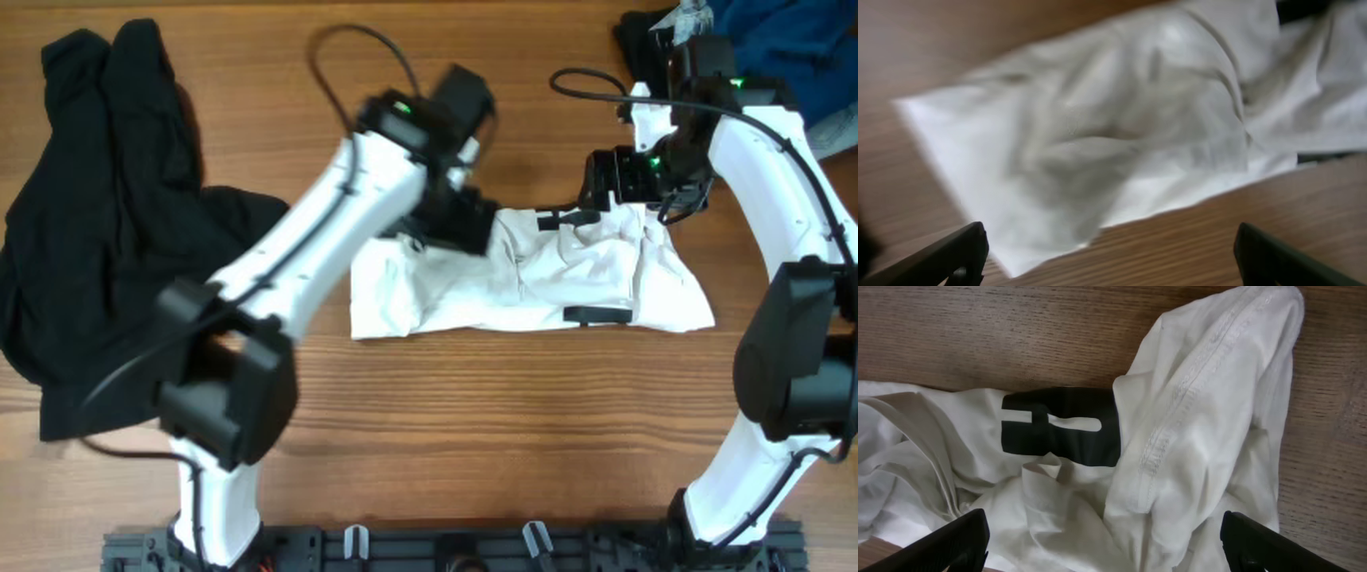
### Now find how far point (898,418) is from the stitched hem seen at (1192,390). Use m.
About 0.175 meters.

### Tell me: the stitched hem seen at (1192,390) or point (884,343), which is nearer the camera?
The closer one is the stitched hem seen at (1192,390).

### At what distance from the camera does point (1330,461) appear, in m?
Around 0.146 meters.

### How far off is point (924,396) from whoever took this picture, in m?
The depth is 0.185 meters.

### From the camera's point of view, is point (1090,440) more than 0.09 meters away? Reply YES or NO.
YES

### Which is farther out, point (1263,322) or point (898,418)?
Point (898,418) is the more distant one.

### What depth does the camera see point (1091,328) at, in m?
That's 0.154 meters.

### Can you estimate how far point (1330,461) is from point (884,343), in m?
Roughly 0.310 meters in a straight line.

